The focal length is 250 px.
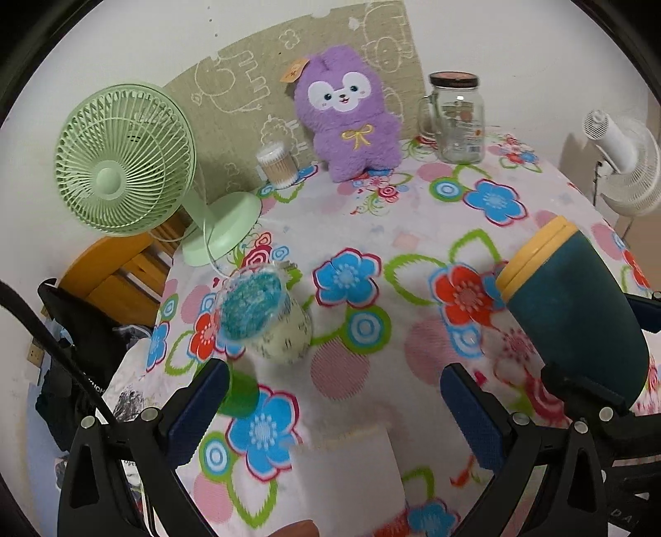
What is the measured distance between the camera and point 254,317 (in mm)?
224

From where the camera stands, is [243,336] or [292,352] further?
[292,352]

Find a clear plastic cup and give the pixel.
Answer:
(269, 318)

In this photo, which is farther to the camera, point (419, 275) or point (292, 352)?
point (419, 275)

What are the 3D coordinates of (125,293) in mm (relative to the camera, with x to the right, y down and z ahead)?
(-633, 16, 585)

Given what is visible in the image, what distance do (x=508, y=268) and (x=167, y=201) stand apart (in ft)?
1.161

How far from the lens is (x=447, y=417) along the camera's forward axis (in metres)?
0.165

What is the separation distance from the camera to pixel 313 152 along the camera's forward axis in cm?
42.9

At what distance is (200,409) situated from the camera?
0.078 metres

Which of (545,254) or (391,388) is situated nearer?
(545,254)

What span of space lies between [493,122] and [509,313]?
46.1 cm

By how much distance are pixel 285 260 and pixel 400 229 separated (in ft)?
0.455

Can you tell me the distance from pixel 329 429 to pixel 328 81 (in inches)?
16.64

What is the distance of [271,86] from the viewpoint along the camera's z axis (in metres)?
0.313

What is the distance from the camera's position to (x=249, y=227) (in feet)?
1.256

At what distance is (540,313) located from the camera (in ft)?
0.295

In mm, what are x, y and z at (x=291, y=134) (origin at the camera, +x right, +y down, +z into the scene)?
(-75, -278, 392)

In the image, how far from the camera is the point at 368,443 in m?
0.128
